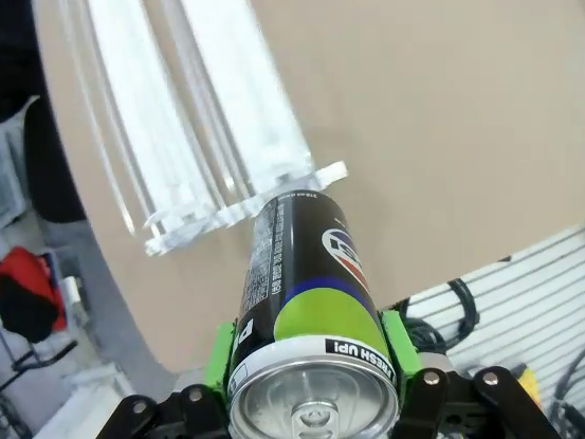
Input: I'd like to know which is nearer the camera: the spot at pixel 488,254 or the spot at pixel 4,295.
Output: the spot at pixel 488,254
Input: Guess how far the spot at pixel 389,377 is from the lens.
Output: roughly 0.103 meters
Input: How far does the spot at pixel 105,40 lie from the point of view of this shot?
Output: roughly 0.397 meters
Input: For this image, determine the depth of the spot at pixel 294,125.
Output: roughly 0.403 meters
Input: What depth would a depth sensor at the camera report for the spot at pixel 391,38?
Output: roughly 0.386 meters
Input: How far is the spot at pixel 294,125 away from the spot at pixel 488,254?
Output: roughly 0.275 meters
